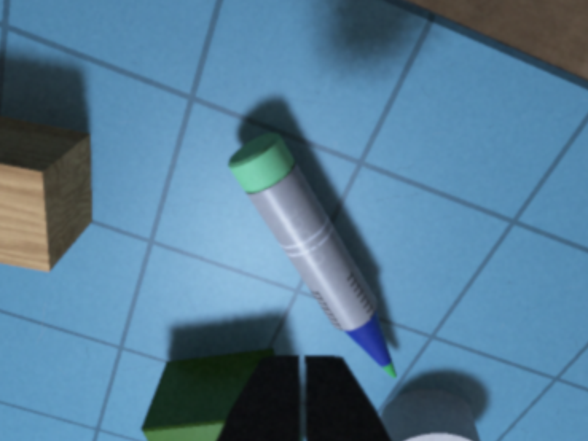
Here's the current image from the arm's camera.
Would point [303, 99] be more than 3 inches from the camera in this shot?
yes
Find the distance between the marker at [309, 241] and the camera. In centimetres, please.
15.3 centimetres
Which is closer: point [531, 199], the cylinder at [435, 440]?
point [531, 199]
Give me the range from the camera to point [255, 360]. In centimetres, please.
19.7 centimetres
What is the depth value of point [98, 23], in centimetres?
14.0 centimetres
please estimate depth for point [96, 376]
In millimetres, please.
216 millimetres
